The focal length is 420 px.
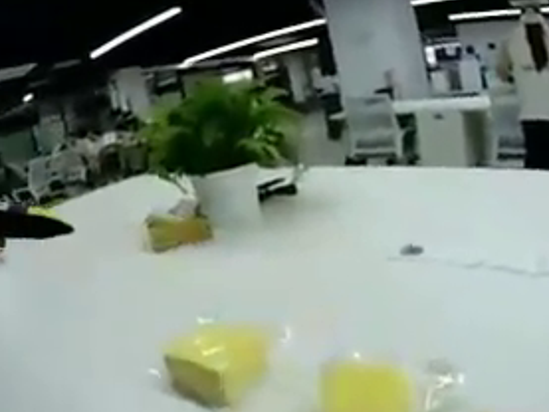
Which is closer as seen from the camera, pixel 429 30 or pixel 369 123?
pixel 369 123

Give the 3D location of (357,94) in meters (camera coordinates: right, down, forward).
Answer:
(1.114, -1.481, 5.344)

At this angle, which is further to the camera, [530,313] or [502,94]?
[502,94]

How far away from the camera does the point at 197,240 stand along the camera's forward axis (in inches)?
33.69

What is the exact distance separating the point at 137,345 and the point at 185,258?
0.976 ft

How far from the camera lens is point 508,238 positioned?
604 mm

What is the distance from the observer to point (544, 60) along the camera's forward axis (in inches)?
81.92

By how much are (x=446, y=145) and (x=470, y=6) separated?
369.8 cm

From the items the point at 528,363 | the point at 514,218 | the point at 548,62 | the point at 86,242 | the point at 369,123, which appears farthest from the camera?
the point at 369,123

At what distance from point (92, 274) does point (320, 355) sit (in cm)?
54.8

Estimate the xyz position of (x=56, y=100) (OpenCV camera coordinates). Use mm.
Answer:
(-2915, -1513, 5043)

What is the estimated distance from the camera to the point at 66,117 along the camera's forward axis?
5.120 metres

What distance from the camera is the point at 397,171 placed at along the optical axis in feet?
3.782

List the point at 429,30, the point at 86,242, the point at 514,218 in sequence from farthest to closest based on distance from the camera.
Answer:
1. the point at 429,30
2. the point at 86,242
3. the point at 514,218

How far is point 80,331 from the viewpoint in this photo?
544 millimetres

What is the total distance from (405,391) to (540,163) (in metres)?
2.669

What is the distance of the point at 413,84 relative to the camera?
5175mm

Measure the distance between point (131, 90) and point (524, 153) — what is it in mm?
4740

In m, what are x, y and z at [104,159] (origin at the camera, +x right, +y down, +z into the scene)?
(-2.230, -0.648, 5.199)

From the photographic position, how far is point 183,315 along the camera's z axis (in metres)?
0.556

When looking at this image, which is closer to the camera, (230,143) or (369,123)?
(230,143)

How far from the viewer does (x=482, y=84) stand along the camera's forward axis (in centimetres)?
486.9

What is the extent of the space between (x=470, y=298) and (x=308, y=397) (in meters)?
0.247
